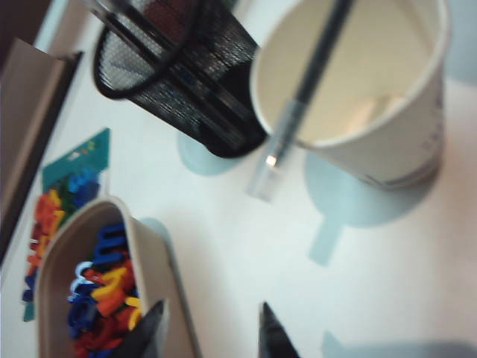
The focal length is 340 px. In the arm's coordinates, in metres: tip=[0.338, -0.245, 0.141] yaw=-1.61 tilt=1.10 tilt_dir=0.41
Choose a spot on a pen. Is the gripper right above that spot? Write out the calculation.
Pen: pixel (298, 104)
Going straight down, the gripper lands at: (362, 327)
Offset right in the image ≈ 0.024 m, after correcting for the viewing angle (in raw pixels, the point is left of the landing spot)
Offset up in the image ≈ 0.068 m
Image right, in the arm's axes = (cos(yaw), sin(yaw)) = (cos(-1.61), sin(-1.61)) = (-0.039, -0.999)
Image up, in the arm's axes = (-sin(yaw), cos(yaw)) = (0.999, -0.039)
Move = offset right × image right + offset up × image up = 0.024 × (-0.039, -0.999) + 0.068 × (0.999, -0.039) = (0.067, -0.027) m
New position = tip + move = (0.338, -0.245) + (0.067, -0.027) = (0.405, -0.272) m
Length of the move = √(0.067² + (-0.027)²) = 0.072 m
Lined up (within 0.02 m)? 0.072 ≥ 0.02, so no
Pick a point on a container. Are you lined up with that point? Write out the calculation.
Container: pixel (175, 71)
Going straight down, the gripper lands at: (362, 327)
Offset right in the image ≈ -0.042 m
Offset up in the image ≈ 0.115 m
Image right, in the arm's axes = (cos(yaw), sin(yaw)) = (cos(-1.61), sin(-1.61)) = (-0.039, -0.999)
Image up, in the arm's axes = (-sin(yaw), cos(yaw)) = (0.999, -0.039)
Move = offset right × image right + offset up × image up = -0.042 × (-0.039, -0.999) + 0.115 × (0.999, -0.039) = (0.117, 0.037) m
New position = tip + move = (0.338, -0.245) + (0.117, 0.037) = (0.455, -0.208) m
Length of the move = √(0.117² + 0.037²) = 0.123 m
Lined up (within 0.02 m)? 0.123 ≥ 0.02, so no
